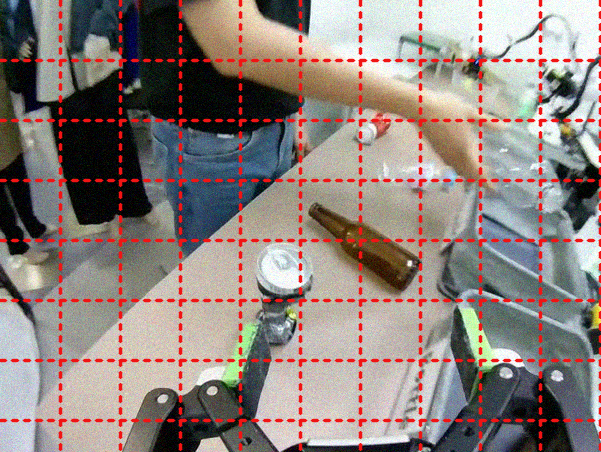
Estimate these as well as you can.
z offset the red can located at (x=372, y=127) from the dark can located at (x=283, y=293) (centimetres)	47
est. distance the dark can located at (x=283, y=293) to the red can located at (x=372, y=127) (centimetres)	59
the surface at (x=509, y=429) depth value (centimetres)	32
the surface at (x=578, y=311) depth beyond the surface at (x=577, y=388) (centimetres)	30
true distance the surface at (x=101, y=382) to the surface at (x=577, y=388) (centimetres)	42
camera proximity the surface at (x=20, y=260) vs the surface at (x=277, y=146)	surface at (x=277, y=146)
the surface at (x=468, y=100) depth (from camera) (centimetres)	157
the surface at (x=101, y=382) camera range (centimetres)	32
